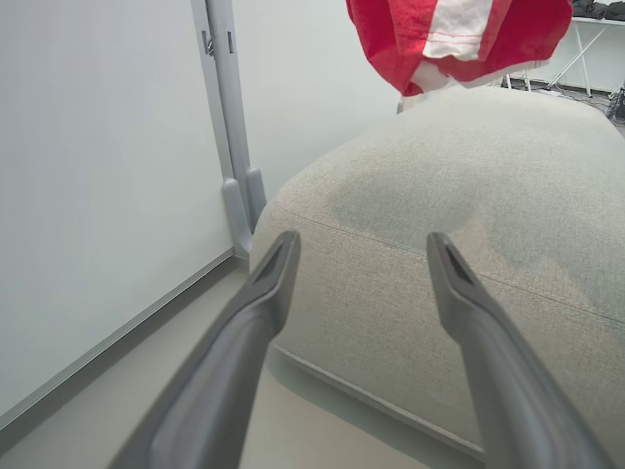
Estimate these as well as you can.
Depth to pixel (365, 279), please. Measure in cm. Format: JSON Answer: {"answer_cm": 33.8}
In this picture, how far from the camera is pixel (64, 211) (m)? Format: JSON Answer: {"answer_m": 0.453}
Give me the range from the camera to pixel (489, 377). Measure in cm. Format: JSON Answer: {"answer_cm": 6.1}
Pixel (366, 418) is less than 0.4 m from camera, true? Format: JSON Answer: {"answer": false}
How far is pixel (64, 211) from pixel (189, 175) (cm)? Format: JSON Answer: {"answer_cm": 20.1}
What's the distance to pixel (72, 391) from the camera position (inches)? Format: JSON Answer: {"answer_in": 22.1}
